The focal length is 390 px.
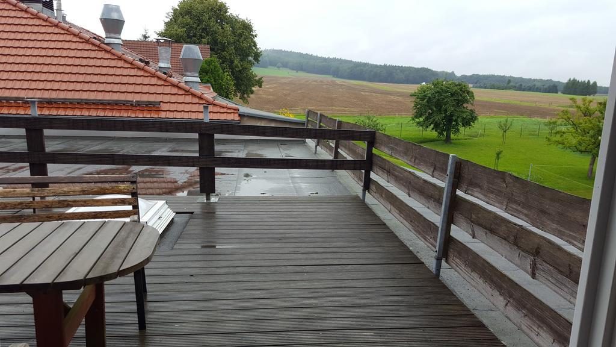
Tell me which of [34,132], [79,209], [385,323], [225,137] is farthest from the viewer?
[225,137]

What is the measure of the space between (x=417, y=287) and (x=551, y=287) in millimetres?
1124

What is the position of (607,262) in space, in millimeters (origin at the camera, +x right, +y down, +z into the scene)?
(670, 200, 882)

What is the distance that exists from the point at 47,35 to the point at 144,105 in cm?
318

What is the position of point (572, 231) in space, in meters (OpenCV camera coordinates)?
(1.33, 0.29, 1.98)

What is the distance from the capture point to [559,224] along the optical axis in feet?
6.84

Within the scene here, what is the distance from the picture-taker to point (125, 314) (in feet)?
8.36

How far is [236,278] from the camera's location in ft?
10.2

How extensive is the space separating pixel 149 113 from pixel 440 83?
51.0 m

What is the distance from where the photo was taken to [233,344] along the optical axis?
230 cm

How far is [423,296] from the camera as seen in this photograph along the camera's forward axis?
115 inches

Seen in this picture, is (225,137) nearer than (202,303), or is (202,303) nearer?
(202,303)

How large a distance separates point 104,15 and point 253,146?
5637 millimetres

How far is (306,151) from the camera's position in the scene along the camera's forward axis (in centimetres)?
1205

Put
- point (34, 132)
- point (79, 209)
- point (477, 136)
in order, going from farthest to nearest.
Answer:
point (477, 136), point (34, 132), point (79, 209)

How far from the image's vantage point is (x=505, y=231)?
2.50 metres

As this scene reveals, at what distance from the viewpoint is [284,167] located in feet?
17.2

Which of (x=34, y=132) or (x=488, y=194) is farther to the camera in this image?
(x=34, y=132)

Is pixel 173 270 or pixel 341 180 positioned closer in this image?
pixel 173 270

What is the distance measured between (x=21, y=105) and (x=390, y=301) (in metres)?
8.10

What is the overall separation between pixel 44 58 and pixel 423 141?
54274 millimetres

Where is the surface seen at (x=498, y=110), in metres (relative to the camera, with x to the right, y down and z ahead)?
(36.83, -12.12, 76.00)

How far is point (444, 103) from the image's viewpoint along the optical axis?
5241 cm
